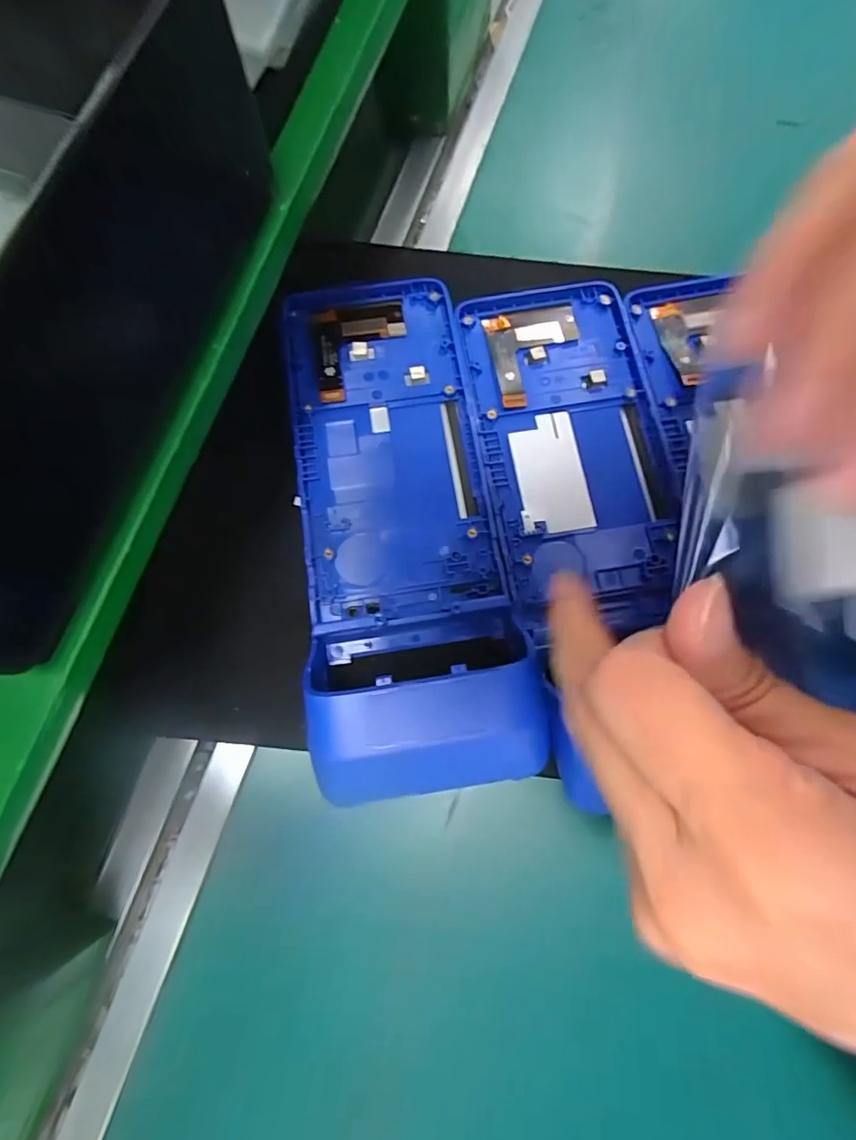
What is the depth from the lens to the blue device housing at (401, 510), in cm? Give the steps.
Edge pixels: (358, 284), (438, 792)
Actual span across the line of sight ≈ 20.4 cm
Apparent span = √((438 − 358)² + (792 − 284)²) = 514 px
Focal length ≈ 530 px
Depth = focal length × actual span / apparent span = 530 × 20.4 / 514 = 21.0 cm
